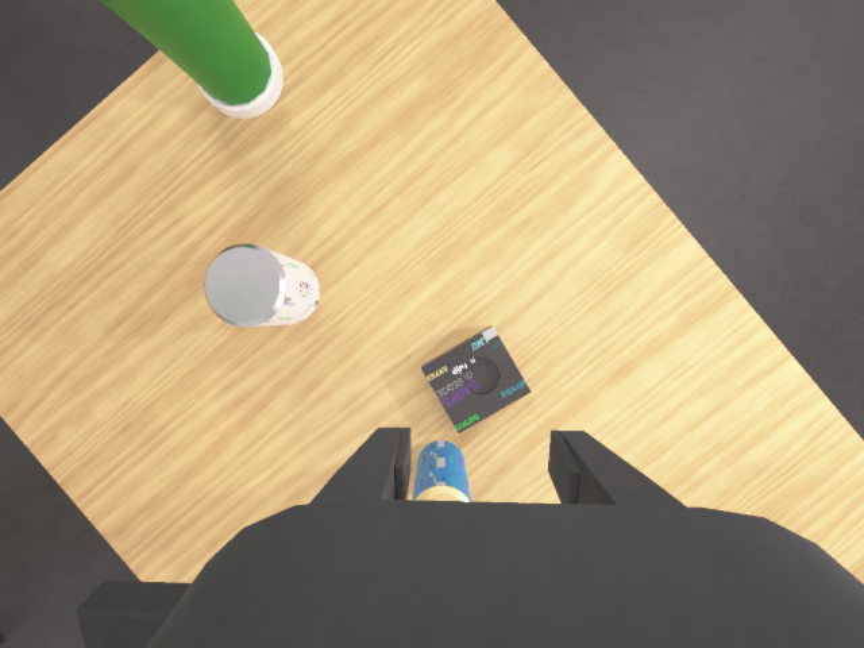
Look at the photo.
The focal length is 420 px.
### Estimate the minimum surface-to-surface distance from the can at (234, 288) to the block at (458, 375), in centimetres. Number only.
13.6

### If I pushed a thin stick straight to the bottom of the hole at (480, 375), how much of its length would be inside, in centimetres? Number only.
0.7

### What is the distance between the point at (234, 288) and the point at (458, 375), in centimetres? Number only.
23.4

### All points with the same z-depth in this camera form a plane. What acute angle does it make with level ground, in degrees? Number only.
2

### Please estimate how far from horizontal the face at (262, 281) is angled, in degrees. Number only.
0

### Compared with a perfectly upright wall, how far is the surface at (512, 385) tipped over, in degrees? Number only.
90

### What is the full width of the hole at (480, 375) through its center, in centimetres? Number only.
4.1

